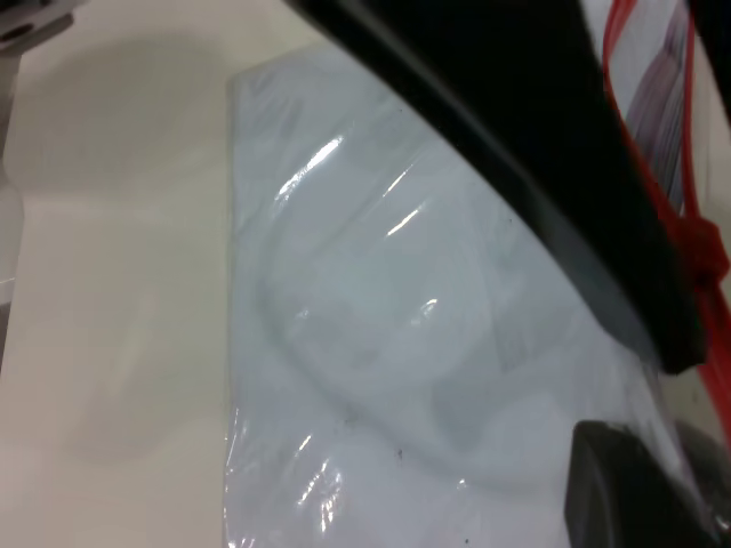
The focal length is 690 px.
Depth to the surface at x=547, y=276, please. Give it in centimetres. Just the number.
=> 25.6
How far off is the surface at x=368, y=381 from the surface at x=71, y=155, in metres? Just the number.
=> 0.252
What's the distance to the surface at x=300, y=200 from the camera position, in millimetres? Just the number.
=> 321
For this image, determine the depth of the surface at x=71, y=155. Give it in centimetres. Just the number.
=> 41.2
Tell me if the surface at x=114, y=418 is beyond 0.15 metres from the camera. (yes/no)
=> Yes.
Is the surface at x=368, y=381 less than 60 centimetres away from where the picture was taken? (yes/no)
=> Yes.
